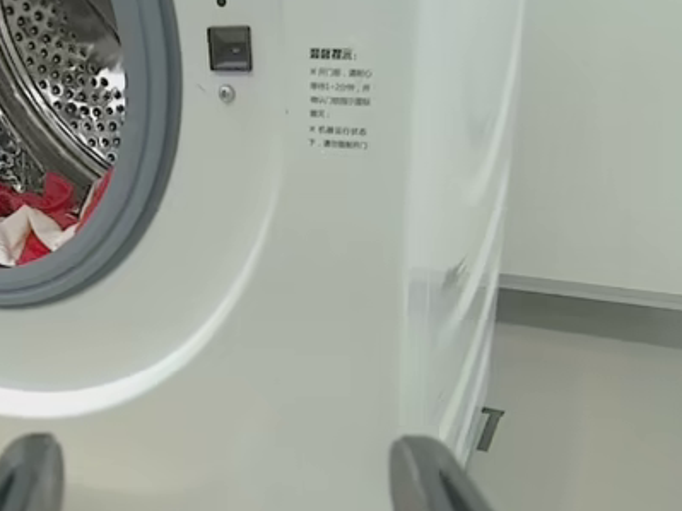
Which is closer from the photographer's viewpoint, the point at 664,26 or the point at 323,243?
the point at 323,243

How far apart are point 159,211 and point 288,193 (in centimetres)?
8.7

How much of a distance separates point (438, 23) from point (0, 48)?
18.73 inches

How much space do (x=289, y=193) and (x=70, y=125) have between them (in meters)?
0.39

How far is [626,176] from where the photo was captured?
102.1 centimetres

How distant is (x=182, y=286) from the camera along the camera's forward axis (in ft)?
1.63

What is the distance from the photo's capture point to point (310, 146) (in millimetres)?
429

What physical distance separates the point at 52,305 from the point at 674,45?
2.305 ft

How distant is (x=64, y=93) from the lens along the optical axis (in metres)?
0.77

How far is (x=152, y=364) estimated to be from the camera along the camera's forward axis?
52.0cm

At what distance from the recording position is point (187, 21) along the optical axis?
1.456 ft

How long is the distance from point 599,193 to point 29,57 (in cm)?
62.7

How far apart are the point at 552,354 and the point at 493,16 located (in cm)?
63.4

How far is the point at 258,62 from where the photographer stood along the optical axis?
1.443ft

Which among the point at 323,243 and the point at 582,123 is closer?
the point at 323,243

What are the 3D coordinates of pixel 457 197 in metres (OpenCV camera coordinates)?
(0.067, -0.032, 0.545)

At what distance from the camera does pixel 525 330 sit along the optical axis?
119.3 centimetres

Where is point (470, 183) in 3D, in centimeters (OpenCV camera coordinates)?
(8.0, -4.3, 58.7)

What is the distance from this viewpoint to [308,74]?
0.42m

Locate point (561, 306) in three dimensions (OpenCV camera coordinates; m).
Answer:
(0.302, 0.077, 1.261)
